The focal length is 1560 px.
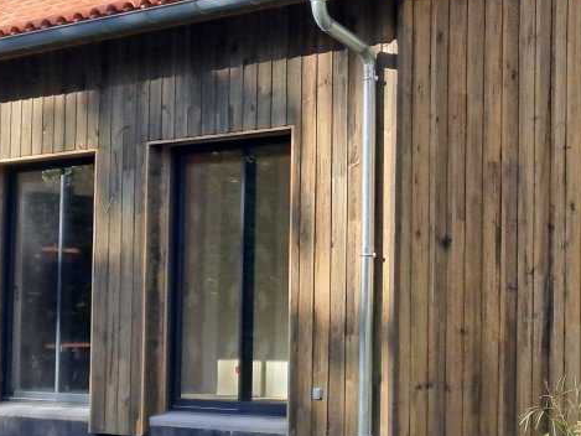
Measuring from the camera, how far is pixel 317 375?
9550 millimetres

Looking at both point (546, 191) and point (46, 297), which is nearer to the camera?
point (546, 191)

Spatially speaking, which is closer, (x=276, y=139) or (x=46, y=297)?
(x=276, y=139)

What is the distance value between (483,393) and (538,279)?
2.77 ft

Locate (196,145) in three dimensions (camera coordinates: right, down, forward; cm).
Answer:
(-64, -50, 1064)

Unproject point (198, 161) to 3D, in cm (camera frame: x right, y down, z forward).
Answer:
(-63, -39, 1073)

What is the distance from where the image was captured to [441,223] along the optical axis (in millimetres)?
9468

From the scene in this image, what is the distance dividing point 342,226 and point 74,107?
288 centimetres

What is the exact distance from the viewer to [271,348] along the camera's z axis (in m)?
10.2

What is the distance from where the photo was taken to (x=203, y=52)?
10.5m

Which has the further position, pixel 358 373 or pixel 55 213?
pixel 55 213

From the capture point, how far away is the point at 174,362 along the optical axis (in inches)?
425

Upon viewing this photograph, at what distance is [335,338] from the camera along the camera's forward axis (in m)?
9.44

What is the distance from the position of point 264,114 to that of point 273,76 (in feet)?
0.82

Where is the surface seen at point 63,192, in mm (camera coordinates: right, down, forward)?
(-1706, -192, 11736)

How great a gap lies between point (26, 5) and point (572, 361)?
5.68m

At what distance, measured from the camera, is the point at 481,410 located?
9.59 meters

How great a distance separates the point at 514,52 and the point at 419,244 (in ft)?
5.00

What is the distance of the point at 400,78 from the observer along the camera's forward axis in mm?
9242

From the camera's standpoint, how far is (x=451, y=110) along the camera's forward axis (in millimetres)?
9584

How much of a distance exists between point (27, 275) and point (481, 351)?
4.06 metres
